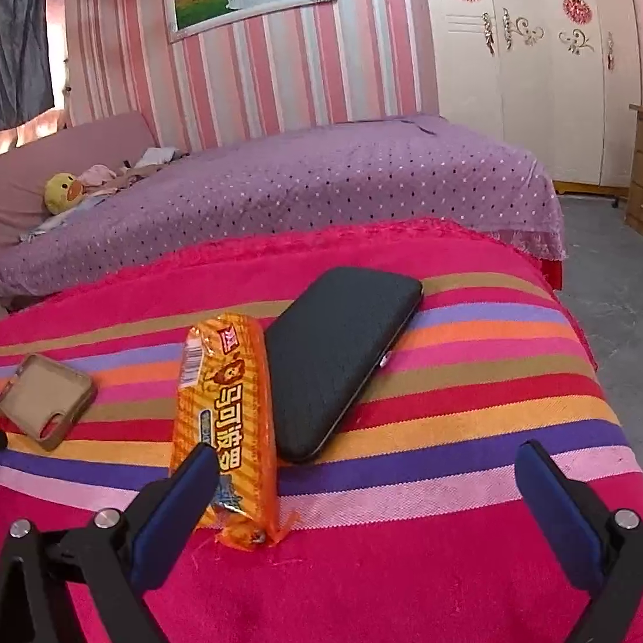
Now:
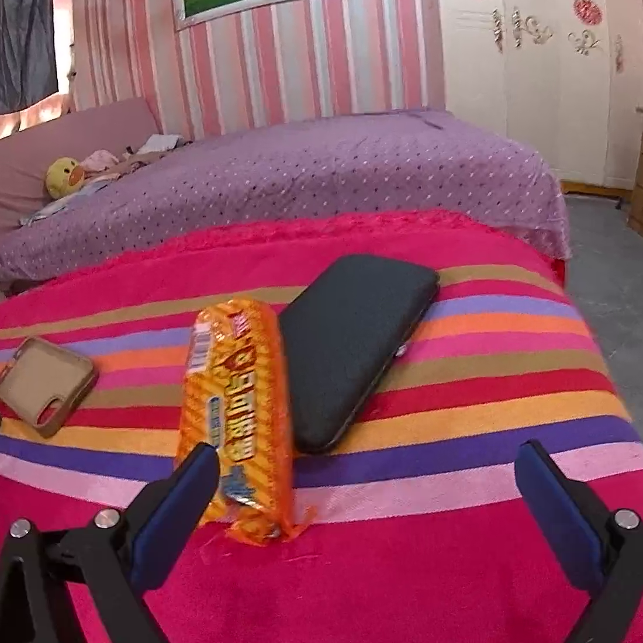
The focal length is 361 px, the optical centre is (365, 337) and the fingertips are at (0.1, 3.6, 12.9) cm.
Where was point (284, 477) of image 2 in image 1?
[269, 486]
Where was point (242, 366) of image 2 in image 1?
[230, 380]
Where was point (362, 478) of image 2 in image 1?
[345, 485]
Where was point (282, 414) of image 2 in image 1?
[267, 425]
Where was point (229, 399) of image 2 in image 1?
[218, 412]
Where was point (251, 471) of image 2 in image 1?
[238, 480]
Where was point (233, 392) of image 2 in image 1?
[222, 405]
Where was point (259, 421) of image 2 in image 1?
[246, 432]
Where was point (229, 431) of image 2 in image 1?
[218, 442]
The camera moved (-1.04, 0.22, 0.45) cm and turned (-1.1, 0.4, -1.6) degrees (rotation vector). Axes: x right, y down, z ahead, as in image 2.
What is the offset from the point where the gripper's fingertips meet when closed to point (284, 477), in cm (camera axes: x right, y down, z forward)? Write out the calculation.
In image 1: (269, 486)
Lens distortion: too large to triangulate
Depth by eye ≈ 13.7 cm
Right of the camera ≈ -3.3 cm
Down from the camera ≈ 5.7 cm
From the fingertips = (right, down, depth) - fingertips = (-3.3, 5.7, 13.7) - (0.1, 3.6, 12.9) = (-3.4, 2.1, 0.8) cm
Is that point where the fingertips would close? no
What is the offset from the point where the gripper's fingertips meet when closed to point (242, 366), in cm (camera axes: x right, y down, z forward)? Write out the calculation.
In image 1: (230, 380)
Lens distortion: too large to triangulate
Depth by eye ≈ 18.1 cm
Right of the camera ≈ -6.4 cm
Down from the camera ≈ 1.5 cm
From the fingertips = (right, down, depth) - fingertips = (-6.4, 1.5, 18.1) - (0.1, 3.6, 12.9) = (-6.5, -2.1, 5.2) cm
Is that point where the fingertips would close? no
